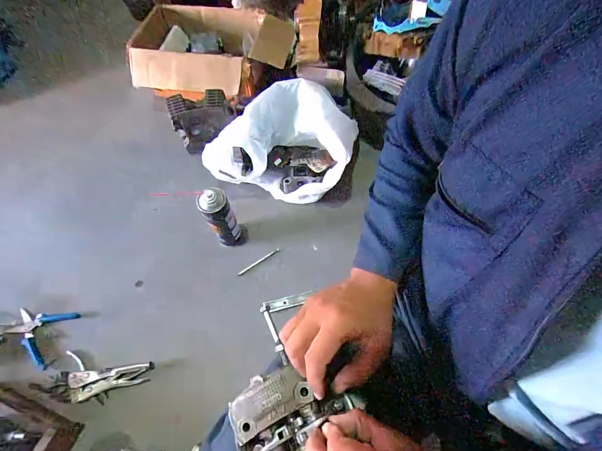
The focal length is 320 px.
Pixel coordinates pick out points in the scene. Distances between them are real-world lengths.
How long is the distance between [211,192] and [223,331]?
13.84 inches

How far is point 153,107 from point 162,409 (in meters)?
0.880

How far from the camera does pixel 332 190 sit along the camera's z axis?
84.6 cm

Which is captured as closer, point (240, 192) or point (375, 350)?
point (375, 350)

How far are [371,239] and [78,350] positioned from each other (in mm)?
757

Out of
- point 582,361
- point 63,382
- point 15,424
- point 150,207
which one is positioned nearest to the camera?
point 582,361

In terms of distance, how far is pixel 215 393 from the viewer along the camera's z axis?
0.739 m

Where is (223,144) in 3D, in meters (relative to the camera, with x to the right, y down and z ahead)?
(-0.205, -0.215, 0.833)

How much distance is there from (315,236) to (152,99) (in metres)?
0.699

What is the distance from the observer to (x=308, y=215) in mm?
868

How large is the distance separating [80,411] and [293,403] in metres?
0.621

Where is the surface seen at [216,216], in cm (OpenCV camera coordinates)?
(-18.6, -2.0, 69.7)

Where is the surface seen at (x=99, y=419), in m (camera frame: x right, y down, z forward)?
(-0.426, 0.411, 0.667)

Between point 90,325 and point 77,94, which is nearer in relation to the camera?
point 90,325

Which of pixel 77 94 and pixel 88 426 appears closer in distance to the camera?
pixel 88 426

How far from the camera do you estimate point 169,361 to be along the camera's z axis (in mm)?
731

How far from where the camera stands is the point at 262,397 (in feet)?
1.025

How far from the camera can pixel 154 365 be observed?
2.341ft

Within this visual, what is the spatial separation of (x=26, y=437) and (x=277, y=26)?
1.107m

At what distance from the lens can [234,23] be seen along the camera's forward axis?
41.56 inches

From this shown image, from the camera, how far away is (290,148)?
0.863 m

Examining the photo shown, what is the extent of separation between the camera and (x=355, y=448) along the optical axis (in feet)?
0.840

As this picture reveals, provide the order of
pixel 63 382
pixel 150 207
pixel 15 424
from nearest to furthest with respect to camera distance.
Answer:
pixel 15 424 → pixel 63 382 → pixel 150 207
